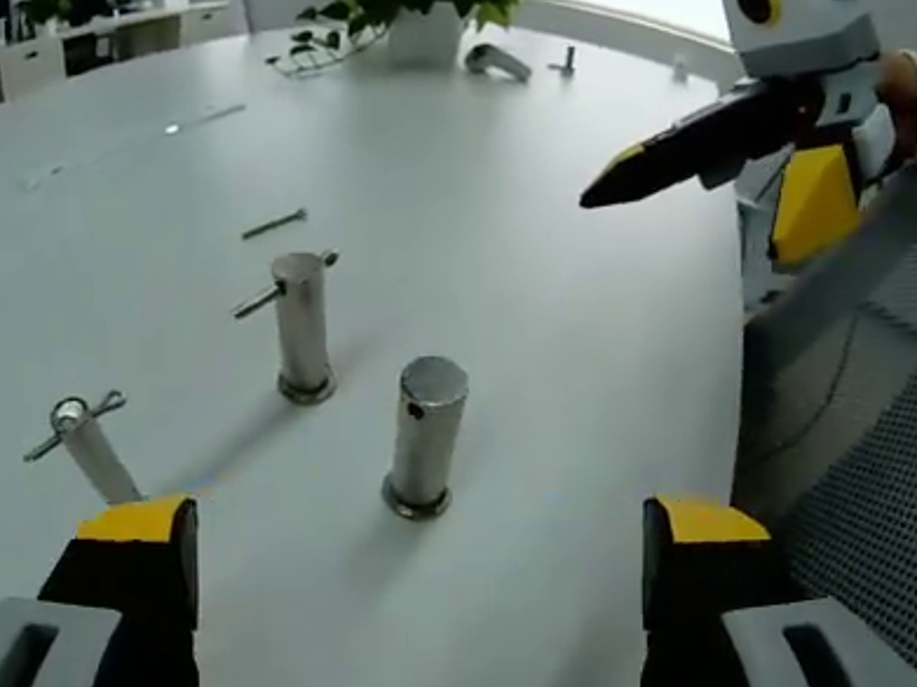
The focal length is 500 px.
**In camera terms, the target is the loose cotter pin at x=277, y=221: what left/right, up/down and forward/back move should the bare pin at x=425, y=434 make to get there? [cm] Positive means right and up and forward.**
[-9.7, +9.0, +19.0]

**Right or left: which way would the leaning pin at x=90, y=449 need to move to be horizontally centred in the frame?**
right

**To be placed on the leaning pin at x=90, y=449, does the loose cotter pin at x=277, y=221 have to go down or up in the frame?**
down

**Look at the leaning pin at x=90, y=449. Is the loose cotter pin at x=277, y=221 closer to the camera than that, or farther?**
farther

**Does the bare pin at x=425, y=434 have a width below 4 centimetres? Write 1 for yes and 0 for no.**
1

